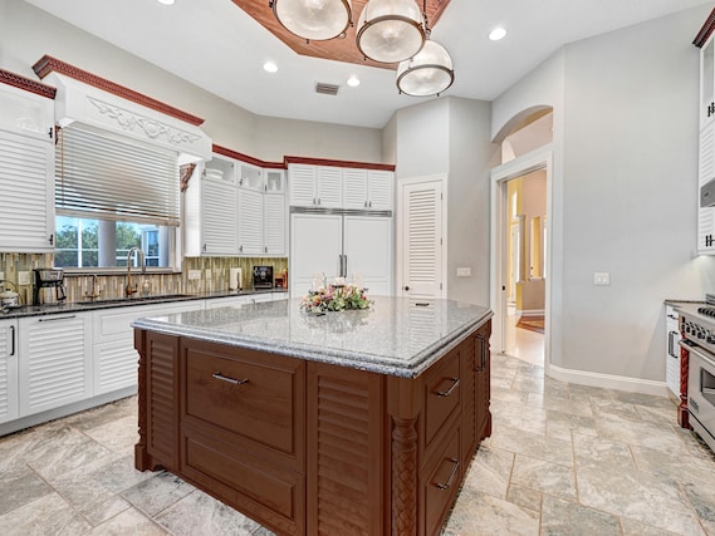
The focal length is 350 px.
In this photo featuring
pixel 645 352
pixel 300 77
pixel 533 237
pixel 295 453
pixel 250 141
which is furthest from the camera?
pixel 533 237

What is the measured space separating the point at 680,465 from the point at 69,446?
12.6 feet

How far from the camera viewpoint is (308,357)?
129 centimetres

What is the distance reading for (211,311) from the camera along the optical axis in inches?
84.2

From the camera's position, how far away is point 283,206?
491 cm

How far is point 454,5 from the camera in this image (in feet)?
9.77

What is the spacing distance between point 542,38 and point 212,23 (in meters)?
3.14

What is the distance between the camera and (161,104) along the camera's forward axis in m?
3.56

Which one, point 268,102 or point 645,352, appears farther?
point 268,102

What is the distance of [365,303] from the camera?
7.78ft

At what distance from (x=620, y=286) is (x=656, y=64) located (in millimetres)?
2049

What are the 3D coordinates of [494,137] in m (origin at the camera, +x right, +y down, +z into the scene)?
(1.83, -1.74, 4.62)

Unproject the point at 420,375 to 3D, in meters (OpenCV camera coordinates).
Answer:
(0.22, 0.38, 1.22)

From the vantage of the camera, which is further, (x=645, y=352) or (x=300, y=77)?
(x=300, y=77)

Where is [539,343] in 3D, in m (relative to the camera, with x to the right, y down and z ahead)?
(2.82, 1.16, 5.32)

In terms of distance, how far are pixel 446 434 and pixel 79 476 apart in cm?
207

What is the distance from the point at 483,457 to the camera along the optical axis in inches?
84.9

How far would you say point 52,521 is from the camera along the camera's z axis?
168 cm

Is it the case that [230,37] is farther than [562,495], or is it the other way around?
[230,37]

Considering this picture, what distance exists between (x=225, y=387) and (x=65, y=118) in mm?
2774

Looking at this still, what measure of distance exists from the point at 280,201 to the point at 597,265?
3.85 m

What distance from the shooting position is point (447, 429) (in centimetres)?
155

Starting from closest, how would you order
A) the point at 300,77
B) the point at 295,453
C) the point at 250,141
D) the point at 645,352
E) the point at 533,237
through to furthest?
the point at 295,453, the point at 645,352, the point at 300,77, the point at 250,141, the point at 533,237
